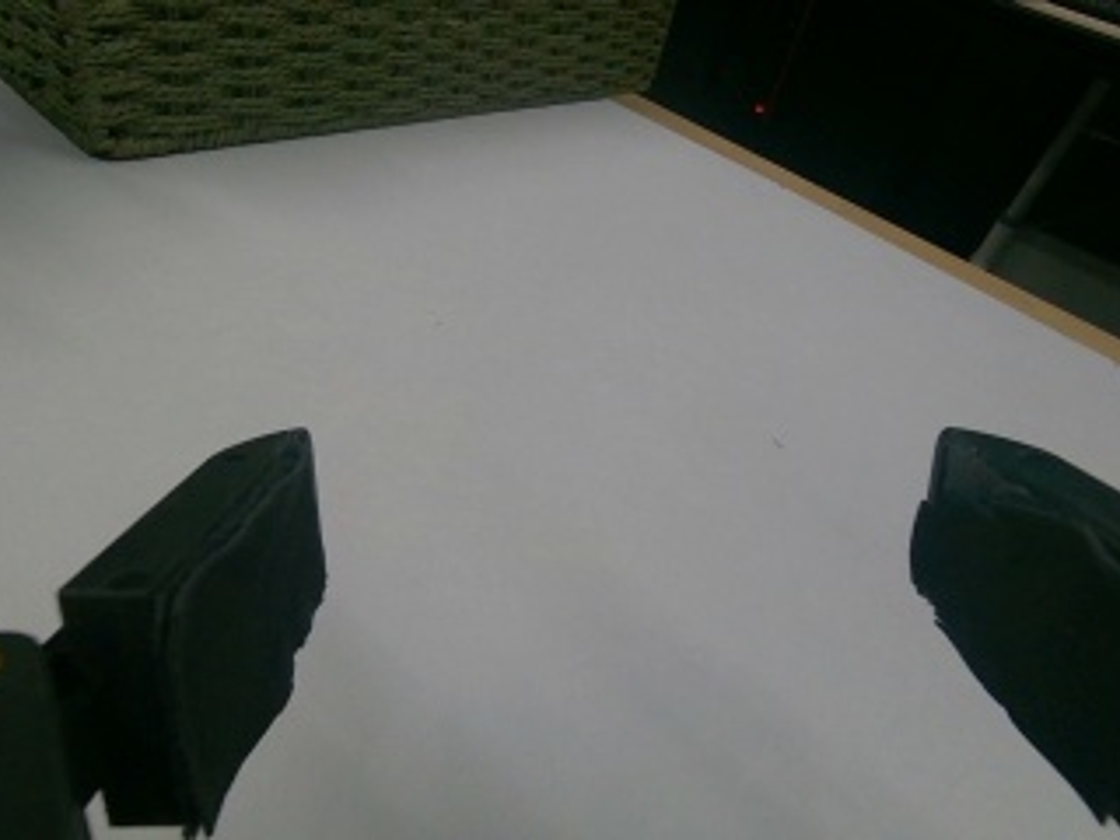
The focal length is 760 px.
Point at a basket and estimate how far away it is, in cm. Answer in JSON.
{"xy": [159, 78], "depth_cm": 29.1}
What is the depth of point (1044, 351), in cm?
37.0
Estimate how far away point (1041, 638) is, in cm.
7.4
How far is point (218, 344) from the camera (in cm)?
22.8
